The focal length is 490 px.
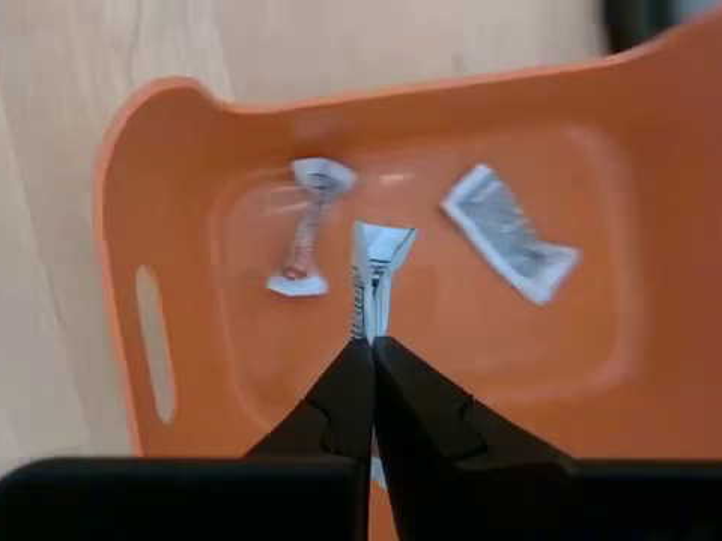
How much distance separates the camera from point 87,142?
7.51 inches

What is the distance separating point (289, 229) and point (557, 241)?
4.44 inches

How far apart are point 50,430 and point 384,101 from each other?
18.9cm

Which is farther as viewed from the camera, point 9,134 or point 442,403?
point 9,134

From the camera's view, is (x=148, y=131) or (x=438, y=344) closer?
(x=148, y=131)

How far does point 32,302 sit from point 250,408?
0.332ft

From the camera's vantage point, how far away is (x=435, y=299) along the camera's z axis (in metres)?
0.21

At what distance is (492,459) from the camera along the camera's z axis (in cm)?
5.8

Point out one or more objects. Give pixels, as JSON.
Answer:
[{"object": "small white packet", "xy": [375, 271]}]

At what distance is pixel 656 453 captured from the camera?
7.30 inches

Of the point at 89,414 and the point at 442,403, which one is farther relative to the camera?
the point at 89,414

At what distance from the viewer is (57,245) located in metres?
0.19

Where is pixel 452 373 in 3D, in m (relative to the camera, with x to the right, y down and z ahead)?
(0.038, 0.044, 0.211)

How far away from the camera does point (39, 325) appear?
0.630 ft

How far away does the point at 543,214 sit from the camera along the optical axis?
8.30 inches

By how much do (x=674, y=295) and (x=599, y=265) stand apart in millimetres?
29

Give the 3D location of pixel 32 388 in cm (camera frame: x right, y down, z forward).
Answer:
(-13.9, 5.0, 19.3)

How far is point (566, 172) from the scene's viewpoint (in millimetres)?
211
